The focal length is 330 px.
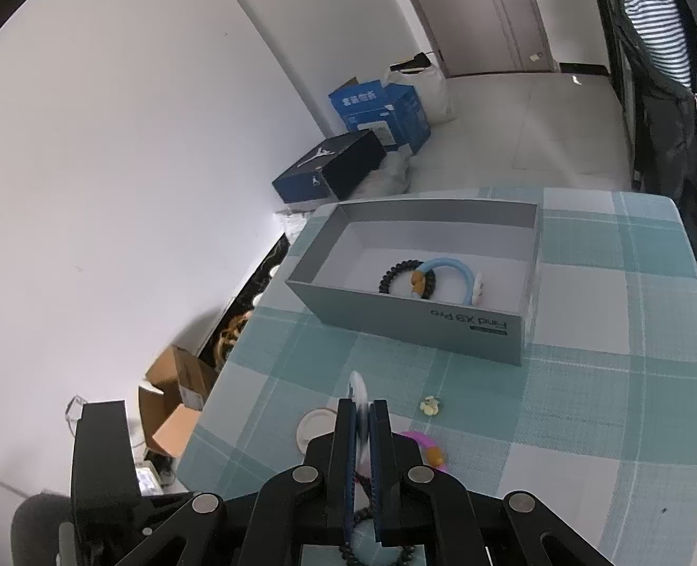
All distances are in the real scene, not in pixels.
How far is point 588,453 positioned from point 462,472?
0.268 ft

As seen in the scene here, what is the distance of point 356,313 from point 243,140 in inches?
39.95

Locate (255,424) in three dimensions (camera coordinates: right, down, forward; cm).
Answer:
(-8.4, 12.3, 25.9)

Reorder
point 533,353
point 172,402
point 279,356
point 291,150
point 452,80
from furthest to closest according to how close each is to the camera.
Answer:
1. point 452,80
2. point 291,150
3. point 172,402
4. point 279,356
5. point 533,353

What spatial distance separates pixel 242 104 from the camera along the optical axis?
99.5 centimetres

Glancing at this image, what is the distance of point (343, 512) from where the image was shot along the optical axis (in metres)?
0.06

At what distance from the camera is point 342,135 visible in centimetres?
120.3

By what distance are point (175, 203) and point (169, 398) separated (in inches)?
23.47

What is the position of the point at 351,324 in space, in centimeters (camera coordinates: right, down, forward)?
(0.3, 3.5, 27.2)

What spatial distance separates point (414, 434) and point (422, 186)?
42.98 inches

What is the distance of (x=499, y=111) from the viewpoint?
1.36 meters

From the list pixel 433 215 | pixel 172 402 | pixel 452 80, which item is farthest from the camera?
pixel 452 80

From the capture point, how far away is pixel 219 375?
0.32 m

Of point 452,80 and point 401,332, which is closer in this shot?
point 401,332

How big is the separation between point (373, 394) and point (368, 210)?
160mm

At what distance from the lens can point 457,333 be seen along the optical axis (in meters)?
0.20

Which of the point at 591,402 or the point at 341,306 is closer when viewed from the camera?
the point at 591,402

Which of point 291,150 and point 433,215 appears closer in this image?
point 433,215

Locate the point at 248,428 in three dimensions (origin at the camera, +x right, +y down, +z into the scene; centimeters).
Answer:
(-9.1, 12.6, 25.9)

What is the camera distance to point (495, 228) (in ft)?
0.77

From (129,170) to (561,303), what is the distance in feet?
3.37

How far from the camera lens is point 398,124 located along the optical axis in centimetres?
123.6

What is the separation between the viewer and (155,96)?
0.76m
